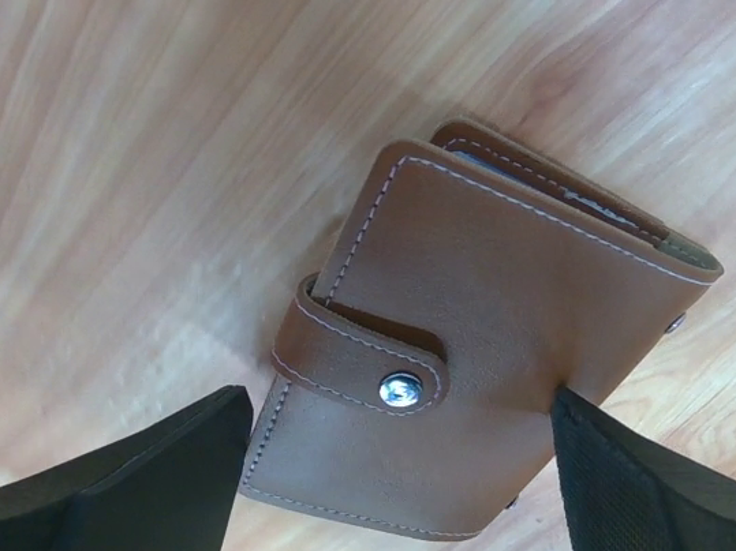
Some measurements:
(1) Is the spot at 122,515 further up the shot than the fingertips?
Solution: No.
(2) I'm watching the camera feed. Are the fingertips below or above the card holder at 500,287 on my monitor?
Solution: The fingertips appear below the card holder at 500,287 in the photo.
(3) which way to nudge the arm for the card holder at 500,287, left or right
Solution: Right, that's it.
